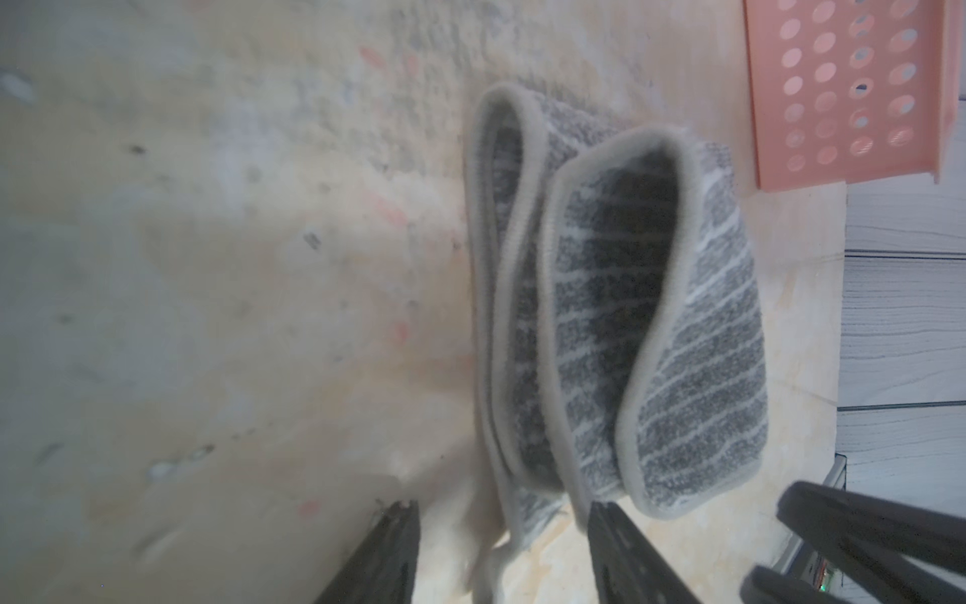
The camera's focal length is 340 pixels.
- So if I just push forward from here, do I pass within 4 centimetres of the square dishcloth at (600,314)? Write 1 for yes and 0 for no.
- 0
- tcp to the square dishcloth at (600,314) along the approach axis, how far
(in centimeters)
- roughly 2.6 centimetres
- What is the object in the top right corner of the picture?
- It is a pink plastic basket with round holes in its sides.
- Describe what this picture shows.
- A folded grey striped cloth with pale edges lies on a light, speckled surface near a pink holed basket, with dark gripper fingers at the bottom of the view.
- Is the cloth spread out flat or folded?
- Folded over in layers
